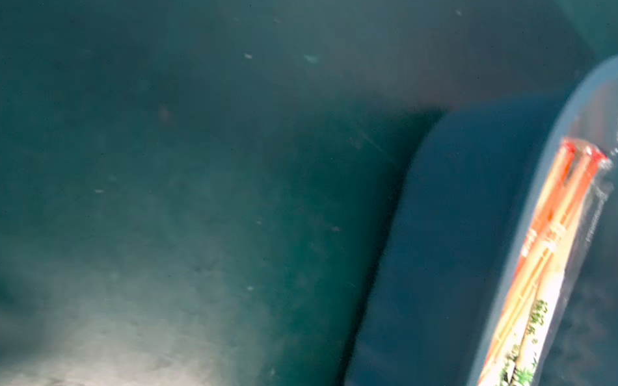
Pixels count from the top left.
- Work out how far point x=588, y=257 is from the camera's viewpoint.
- about 0.242 meters
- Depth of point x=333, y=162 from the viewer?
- about 0.162 meters
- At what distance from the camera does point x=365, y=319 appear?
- about 0.173 meters
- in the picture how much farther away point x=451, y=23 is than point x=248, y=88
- about 0.044 meters
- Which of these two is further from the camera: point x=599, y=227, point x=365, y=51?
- point x=599, y=227
